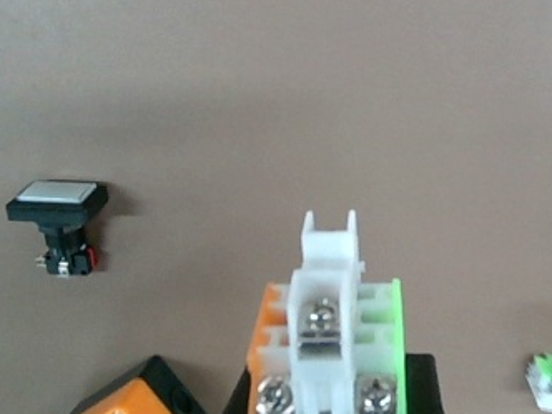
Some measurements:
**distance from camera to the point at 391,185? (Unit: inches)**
approximately 16.2 inches

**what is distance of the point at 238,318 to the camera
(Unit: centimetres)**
approximately 46.1 centimetres

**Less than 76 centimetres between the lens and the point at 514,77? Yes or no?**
yes

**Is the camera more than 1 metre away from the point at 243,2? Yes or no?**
no

